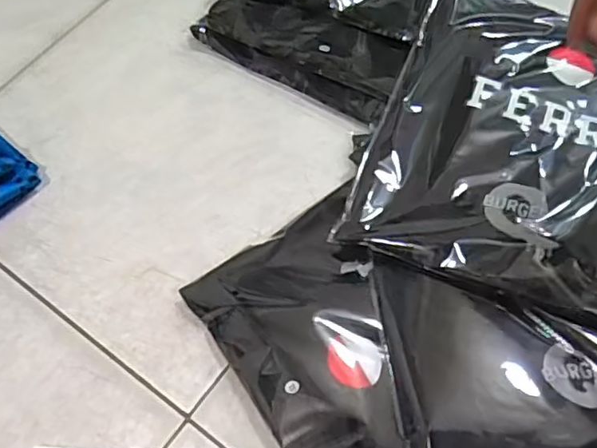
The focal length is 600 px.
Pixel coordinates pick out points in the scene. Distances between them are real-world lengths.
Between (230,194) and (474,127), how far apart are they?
234mm

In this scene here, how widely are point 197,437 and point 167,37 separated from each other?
1.407ft

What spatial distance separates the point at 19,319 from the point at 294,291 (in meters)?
0.241

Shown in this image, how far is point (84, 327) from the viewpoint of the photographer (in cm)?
53.5

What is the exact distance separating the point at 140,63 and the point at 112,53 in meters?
0.037

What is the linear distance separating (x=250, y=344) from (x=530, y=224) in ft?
0.804

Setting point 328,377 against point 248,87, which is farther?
point 248,87

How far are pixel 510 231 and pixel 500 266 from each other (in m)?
0.030

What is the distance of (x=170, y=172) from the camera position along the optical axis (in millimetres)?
594

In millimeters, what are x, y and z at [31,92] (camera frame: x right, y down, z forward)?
(-279, -140, 670)

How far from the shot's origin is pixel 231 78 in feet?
2.118

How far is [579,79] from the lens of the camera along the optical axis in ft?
1.789

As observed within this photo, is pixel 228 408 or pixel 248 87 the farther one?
pixel 248 87

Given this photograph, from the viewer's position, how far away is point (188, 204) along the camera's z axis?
0.577 meters

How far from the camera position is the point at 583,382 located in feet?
1.412

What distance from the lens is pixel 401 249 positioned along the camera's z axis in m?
0.482

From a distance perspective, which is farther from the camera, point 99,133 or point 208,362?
point 99,133

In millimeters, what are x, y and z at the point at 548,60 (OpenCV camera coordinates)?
(240, -156, 555)

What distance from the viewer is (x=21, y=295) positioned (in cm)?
55.6

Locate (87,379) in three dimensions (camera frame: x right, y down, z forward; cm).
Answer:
(-17.0, 12.7, 51.3)

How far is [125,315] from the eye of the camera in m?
0.536
